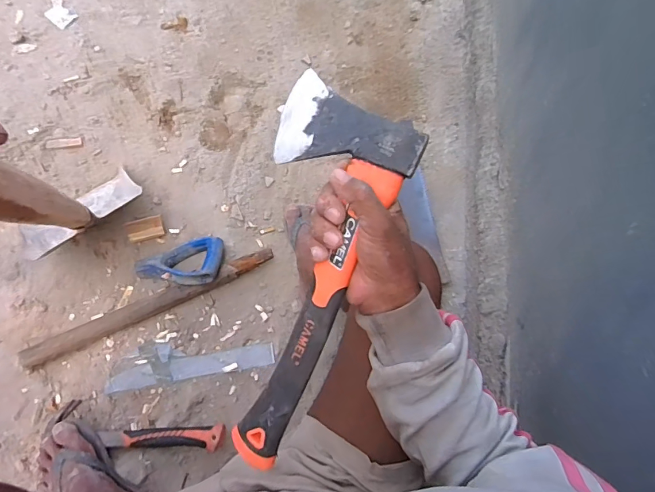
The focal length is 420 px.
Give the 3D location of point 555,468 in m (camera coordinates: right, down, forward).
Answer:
(0.191, 0.187, 0.356)

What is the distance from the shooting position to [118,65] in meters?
1.165

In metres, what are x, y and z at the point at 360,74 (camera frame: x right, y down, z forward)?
(0.094, -0.486, 1.203)

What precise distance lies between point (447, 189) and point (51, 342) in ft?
2.939

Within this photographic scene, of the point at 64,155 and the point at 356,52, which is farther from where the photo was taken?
the point at 356,52

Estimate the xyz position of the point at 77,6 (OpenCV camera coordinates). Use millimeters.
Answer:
(-751, -720, 1274)

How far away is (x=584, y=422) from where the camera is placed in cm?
46.9

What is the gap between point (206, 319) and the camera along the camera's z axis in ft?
2.904

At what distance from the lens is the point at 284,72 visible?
1191 mm

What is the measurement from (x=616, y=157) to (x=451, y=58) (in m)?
0.801

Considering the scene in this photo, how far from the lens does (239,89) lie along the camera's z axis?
1169 millimetres

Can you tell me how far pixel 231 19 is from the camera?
127.5cm

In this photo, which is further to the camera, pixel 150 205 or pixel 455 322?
pixel 150 205

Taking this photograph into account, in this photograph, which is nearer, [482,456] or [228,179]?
[482,456]

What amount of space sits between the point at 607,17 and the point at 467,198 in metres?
0.462

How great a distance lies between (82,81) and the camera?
3.729 ft

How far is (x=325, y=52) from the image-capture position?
1232 millimetres

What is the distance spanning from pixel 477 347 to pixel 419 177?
434mm

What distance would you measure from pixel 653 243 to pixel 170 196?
922 millimetres

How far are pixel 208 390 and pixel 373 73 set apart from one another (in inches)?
36.61

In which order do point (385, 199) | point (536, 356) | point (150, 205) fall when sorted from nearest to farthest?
point (385, 199)
point (536, 356)
point (150, 205)

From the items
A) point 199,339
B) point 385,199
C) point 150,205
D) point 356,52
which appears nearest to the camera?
point 385,199

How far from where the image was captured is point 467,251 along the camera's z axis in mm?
943
